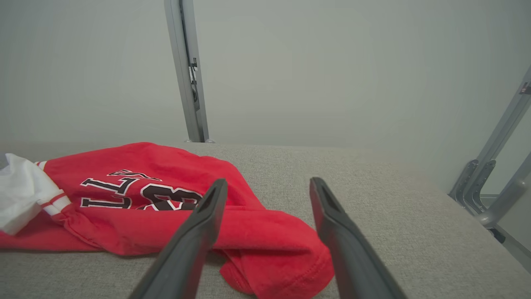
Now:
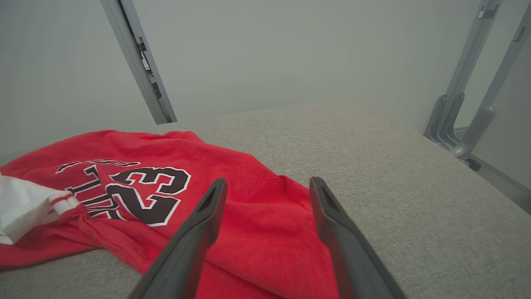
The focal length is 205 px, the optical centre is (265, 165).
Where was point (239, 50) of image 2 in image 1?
[281, 84]
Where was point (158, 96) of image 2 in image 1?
[196, 112]
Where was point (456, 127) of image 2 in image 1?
[483, 193]
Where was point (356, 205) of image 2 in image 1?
[401, 279]
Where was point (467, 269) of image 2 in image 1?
out of view
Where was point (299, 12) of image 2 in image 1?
[346, 60]
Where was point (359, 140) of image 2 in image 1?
[400, 203]
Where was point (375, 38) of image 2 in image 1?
[414, 95]
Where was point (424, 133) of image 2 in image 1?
[449, 194]
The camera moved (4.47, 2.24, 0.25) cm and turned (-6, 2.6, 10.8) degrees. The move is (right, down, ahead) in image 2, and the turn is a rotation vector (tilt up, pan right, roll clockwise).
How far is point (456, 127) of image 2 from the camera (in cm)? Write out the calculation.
Match in image 1: (483, 193)
Lens distortion: too large to triangulate
Estimated depth ≈ 76.9 cm
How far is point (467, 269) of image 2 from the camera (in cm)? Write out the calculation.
Match in image 1: out of view, so can't triangulate
Estimated depth ≈ 14.9 cm
